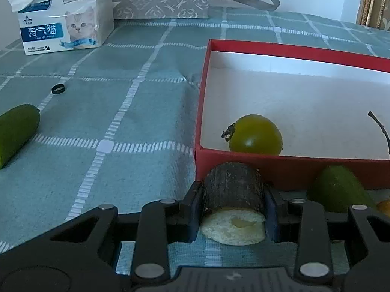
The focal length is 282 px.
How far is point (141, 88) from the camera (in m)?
0.27
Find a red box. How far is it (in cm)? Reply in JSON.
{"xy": [373, 174], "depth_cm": 17.1}
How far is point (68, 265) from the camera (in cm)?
5.6
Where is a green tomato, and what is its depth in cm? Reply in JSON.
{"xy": [256, 134], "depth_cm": 17.9}
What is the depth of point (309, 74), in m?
0.33
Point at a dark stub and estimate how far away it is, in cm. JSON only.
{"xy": [234, 197], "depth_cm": 12.3}
